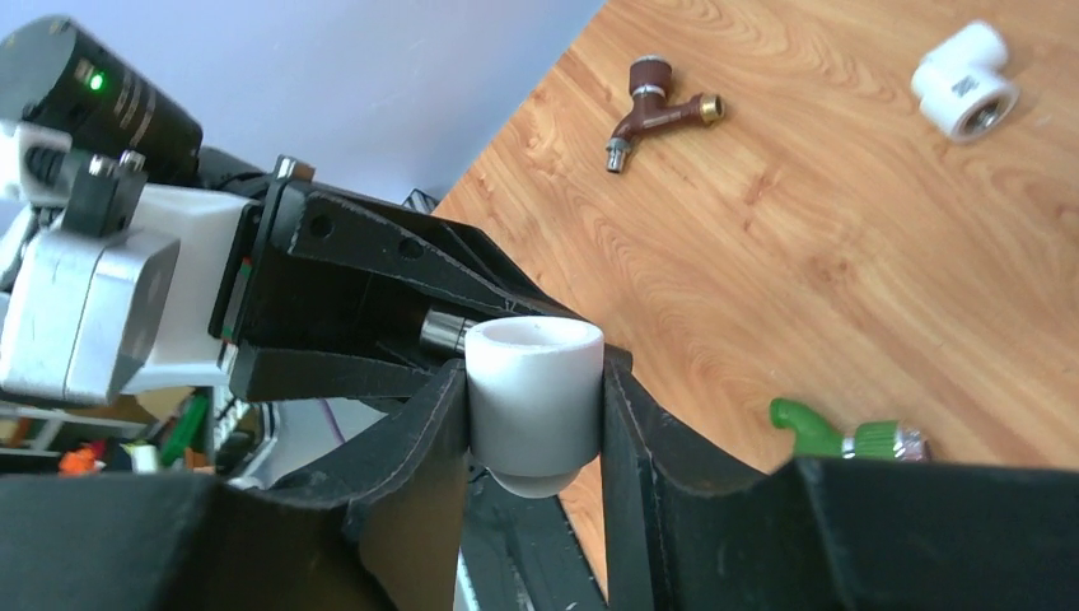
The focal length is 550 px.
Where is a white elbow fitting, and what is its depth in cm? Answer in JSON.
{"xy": [968, 96], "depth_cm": 30.9}
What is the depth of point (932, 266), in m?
0.330
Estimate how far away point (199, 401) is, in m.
3.025
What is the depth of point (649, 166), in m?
0.498
